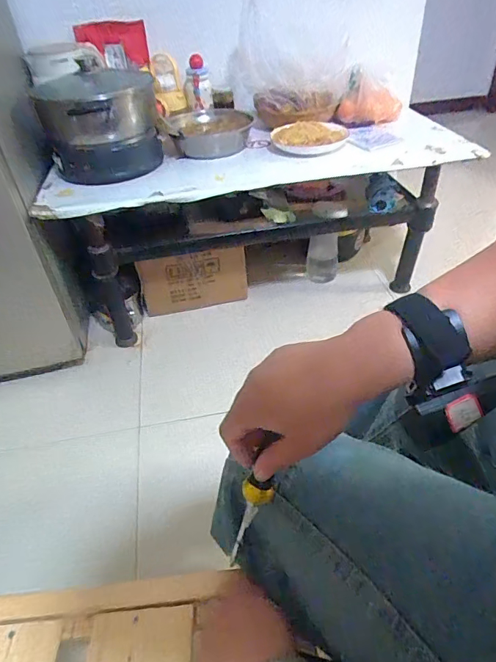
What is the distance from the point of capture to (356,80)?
1.20 metres

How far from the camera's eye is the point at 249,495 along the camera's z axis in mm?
354

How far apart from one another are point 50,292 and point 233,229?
496 mm

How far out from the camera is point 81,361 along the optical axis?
4.001 feet

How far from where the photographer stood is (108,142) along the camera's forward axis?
956mm

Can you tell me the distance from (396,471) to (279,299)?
1017 mm

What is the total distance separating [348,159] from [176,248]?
1.640 ft

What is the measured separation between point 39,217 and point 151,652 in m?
0.85

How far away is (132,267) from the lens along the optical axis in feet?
3.83

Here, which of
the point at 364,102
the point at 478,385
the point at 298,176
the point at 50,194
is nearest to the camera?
the point at 478,385

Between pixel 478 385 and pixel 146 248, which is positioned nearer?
pixel 478 385

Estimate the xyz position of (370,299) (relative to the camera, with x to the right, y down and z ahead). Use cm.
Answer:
(38.3, -10.0, 134.8)

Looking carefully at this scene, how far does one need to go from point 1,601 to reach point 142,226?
30.61 inches

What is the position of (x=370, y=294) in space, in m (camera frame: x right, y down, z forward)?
(0.385, -0.114, 1.345)

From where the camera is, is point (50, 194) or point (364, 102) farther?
point (364, 102)

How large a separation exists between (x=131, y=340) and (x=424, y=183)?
3.004 feet

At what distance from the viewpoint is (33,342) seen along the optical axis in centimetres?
114.5

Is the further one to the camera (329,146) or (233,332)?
(233,332)

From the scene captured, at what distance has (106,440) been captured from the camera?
3.280 ft

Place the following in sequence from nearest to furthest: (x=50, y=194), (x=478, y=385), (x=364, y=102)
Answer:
(x=478, y=385), (x=50, y=194), (x=364, y=102)

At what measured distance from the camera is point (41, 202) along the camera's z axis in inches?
37.40

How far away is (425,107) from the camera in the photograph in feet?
7.51

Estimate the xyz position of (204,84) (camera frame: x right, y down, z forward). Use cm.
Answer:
(-12.2, -69.0, 120.4)
